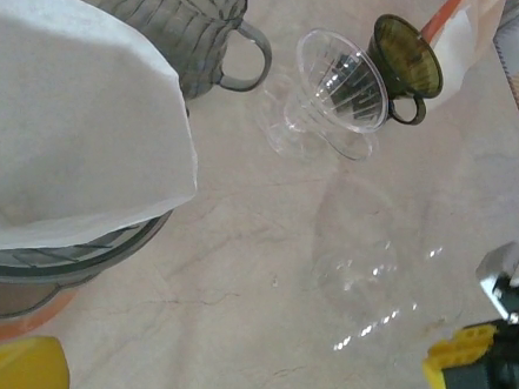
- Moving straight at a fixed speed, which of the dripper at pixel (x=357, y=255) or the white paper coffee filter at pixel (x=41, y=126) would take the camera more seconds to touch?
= the dripper
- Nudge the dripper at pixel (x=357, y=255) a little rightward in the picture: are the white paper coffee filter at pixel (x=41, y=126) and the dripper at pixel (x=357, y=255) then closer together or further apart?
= further apart
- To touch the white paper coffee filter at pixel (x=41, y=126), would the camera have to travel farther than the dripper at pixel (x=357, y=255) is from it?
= no
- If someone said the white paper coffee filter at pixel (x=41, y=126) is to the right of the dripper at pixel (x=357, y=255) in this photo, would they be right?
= no
